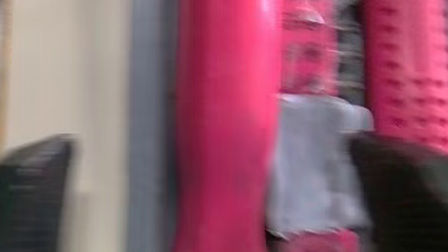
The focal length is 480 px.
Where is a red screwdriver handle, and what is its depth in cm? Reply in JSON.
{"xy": [227, 60], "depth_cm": 10.4}
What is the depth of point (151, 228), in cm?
11.2
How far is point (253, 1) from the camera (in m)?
0.105
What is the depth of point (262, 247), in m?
0.110
